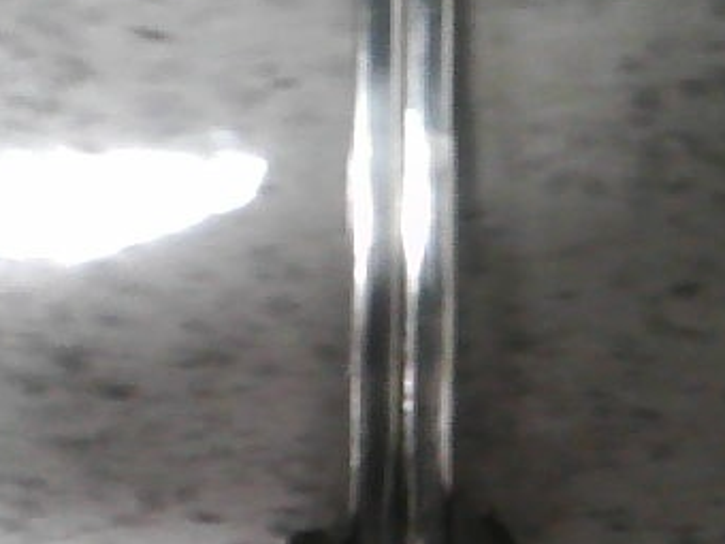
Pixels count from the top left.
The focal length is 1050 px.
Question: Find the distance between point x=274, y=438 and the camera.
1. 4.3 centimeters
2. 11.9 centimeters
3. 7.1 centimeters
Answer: 2. 11.9 centimeters

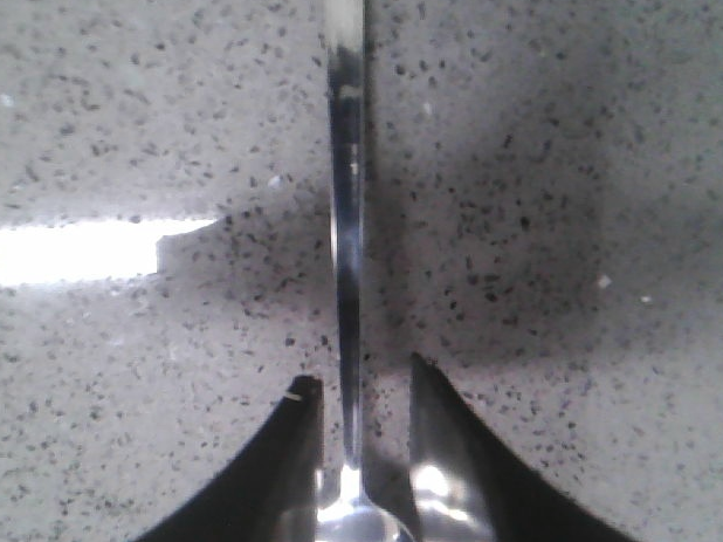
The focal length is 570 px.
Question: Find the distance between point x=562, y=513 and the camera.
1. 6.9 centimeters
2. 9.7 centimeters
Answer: 1. 6.9 centimeters

